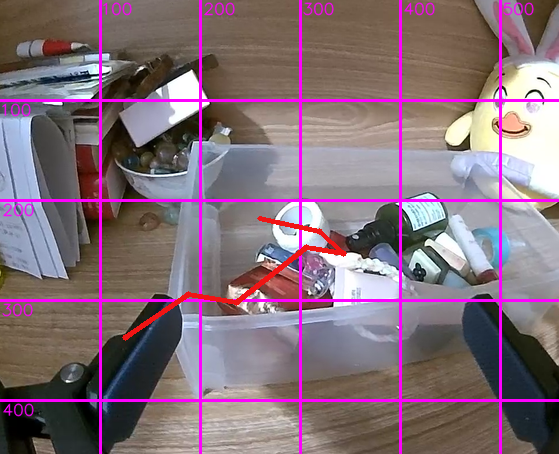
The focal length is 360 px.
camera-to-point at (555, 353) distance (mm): 202
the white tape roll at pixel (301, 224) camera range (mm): 261
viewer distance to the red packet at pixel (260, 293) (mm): 211
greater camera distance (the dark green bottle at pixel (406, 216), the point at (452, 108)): point at (452, 108)
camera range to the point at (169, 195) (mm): 292
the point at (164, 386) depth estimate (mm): 191
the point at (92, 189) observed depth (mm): 264
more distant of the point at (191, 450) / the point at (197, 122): point at (197, 122)
